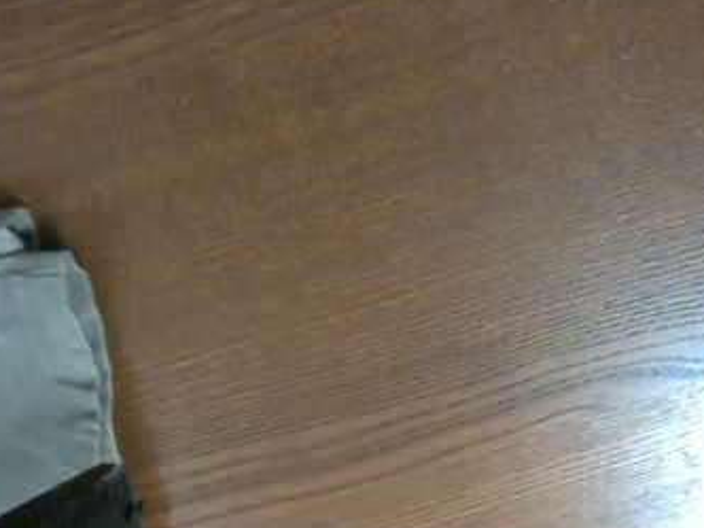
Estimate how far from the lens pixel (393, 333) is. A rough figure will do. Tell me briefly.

The camera is 263 mm from pixel (393, 333).

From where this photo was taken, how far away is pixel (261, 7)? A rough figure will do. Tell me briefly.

That's 240 mm.

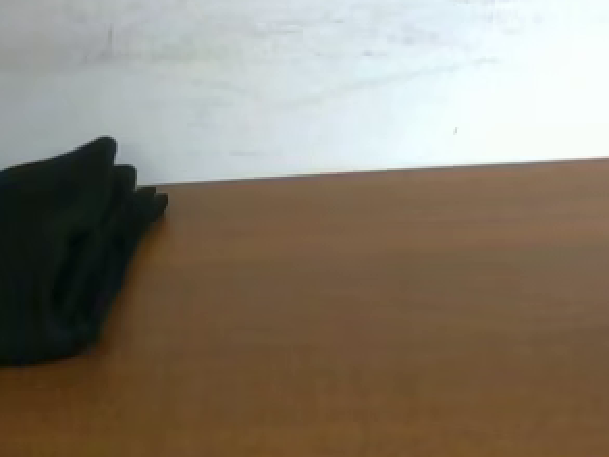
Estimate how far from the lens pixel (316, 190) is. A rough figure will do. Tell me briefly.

The camera is 604 mm from pixel (316, 190).

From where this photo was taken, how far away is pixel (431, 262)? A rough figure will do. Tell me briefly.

That's 485 mm.

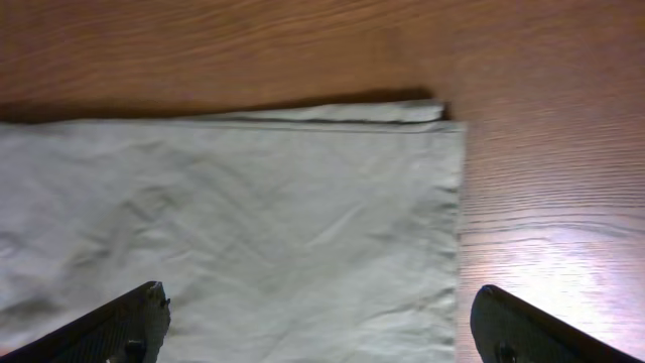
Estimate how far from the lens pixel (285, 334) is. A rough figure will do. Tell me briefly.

The camera is 317 mm from pixel (285, 334).

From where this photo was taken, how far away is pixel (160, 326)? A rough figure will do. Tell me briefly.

That's 92 mm.

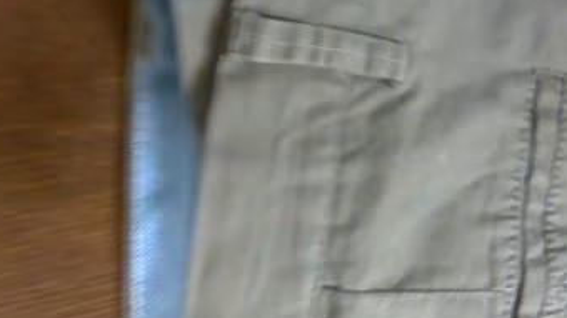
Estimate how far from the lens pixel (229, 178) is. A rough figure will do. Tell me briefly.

The camera is 146 mm from pixel (229, 178).

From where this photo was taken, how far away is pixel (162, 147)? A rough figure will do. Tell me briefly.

That's 141 mm.

